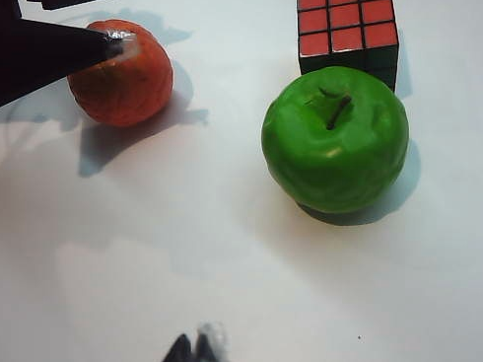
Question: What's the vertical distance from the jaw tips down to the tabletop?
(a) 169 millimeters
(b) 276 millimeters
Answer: a

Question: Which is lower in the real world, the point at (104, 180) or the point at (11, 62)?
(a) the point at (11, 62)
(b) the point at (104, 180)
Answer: b

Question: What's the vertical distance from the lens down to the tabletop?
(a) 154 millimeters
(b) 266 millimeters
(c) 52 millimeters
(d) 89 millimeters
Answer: b

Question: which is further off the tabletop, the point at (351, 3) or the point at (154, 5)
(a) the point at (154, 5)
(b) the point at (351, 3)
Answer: b

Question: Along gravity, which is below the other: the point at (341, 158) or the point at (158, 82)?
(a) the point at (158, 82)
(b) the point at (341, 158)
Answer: a

